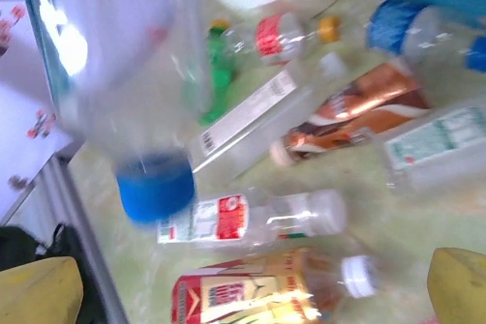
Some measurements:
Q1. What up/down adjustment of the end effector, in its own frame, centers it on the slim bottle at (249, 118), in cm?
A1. 9.5 centimeters down

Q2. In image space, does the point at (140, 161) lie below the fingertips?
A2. no

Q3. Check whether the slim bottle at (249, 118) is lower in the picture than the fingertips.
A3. no

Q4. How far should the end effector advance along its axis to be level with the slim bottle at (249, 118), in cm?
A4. about 30.6 centimeters

